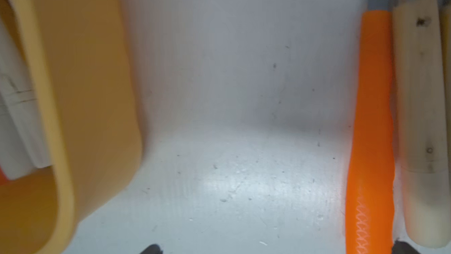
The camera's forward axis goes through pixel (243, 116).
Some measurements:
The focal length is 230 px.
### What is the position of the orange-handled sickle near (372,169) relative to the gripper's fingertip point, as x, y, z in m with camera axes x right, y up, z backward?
(0.063, 0.026, -0.035)

